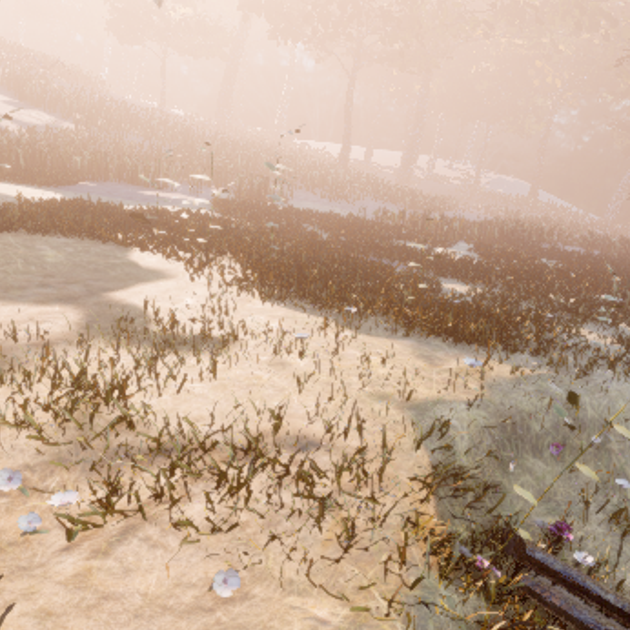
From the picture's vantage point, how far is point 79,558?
14.9ft

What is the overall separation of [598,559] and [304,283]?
281 inches

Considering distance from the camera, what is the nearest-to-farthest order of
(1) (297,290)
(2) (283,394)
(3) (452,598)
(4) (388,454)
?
1. (3) (452,598)
2. (4) (388,454)
3. (2) (283,394)
4. (1) (297,290)

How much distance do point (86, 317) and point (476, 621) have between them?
7.32 meters

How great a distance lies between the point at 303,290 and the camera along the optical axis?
10.9m

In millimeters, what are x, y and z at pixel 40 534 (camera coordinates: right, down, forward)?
(-2295, 1875, 4911)

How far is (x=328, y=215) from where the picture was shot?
23.7m

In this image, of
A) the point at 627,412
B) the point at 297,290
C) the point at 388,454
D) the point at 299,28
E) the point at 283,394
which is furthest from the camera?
the point at 299,28

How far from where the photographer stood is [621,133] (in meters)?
63.7

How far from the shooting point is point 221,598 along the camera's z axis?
4197 millimetres

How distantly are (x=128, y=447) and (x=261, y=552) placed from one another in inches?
72.2

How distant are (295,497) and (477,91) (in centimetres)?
7879

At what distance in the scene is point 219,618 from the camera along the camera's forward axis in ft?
13.3

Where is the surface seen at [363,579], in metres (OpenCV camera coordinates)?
(0.38, 2.07, 4.27)

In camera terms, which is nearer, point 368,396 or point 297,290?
point 368,396

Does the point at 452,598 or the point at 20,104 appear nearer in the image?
the point at 452,598

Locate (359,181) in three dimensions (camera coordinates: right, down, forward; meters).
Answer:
(3.65, -9.88, 46.75)

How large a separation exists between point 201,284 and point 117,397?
5.13 metres

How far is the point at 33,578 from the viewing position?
4468 mm

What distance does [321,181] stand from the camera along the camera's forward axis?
40651mm

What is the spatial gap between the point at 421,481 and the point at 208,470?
6.40ft

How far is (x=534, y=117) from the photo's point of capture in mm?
79814
